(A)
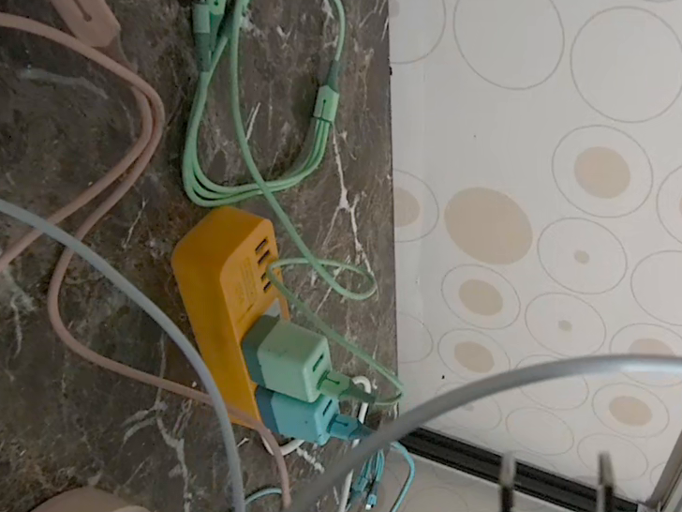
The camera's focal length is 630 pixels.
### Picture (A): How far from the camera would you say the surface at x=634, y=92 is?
Estimated at 51.4 centimetres.

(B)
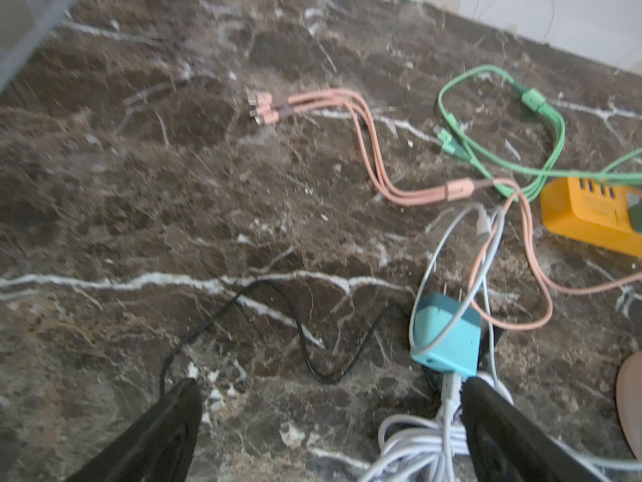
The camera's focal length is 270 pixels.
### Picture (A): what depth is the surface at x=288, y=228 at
Maybe 48.3 centimetres.

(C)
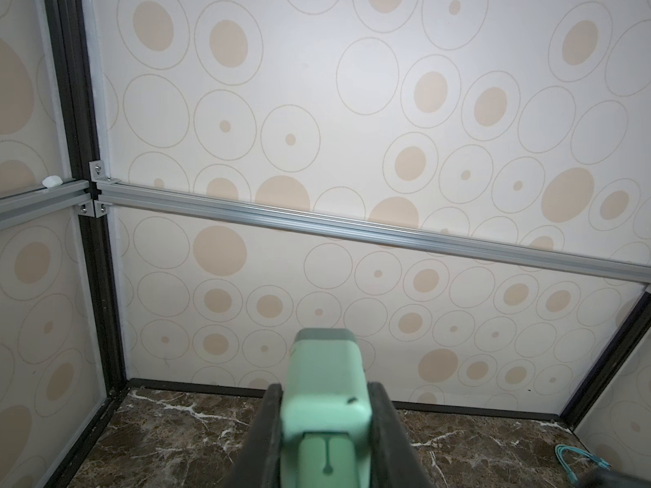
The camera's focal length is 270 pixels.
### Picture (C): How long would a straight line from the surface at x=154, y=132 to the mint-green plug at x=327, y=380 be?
Close to 52.4 centimetres.

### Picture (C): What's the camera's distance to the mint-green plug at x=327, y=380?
It's roughly 8.1 centimetres from the lens.

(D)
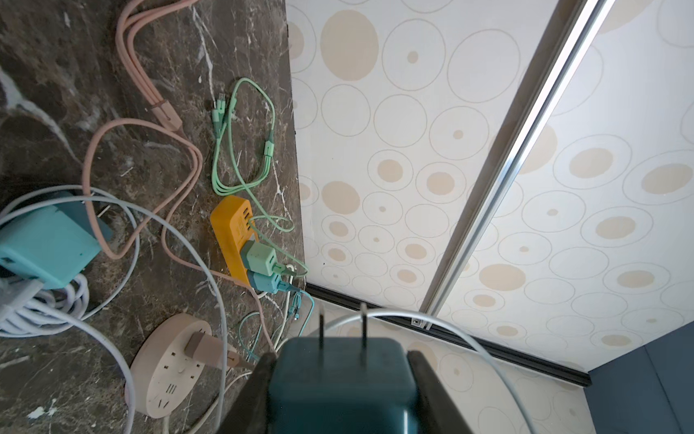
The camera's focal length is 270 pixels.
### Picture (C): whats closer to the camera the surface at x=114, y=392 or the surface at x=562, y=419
The closer one is the surface at x=114, y=392.

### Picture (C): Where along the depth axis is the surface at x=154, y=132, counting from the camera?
The surface at x=154, y=132 sits about 46.0 centimetres away.

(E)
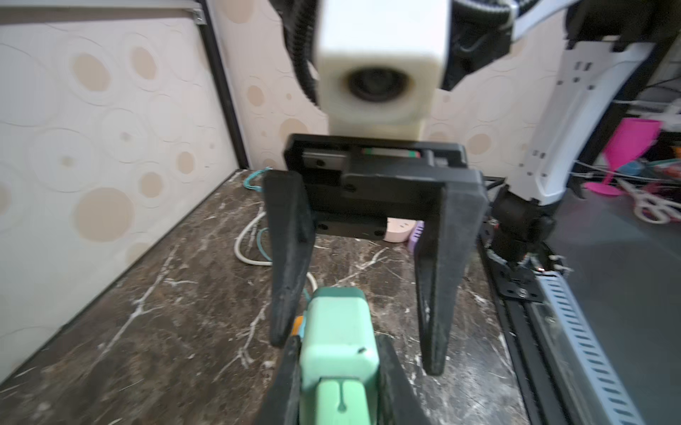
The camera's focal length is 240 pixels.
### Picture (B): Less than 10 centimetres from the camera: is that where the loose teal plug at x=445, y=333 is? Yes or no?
No

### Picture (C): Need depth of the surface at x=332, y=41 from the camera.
The surface at x=332, y=41 sits about 43.0 centimetres away.

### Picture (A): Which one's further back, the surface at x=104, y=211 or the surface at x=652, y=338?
Farther: the surface at x=652, y=338

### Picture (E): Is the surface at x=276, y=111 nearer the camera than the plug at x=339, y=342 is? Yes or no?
No

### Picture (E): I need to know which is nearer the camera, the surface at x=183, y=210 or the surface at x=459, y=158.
The surface at x=459, y=158 is nearer.

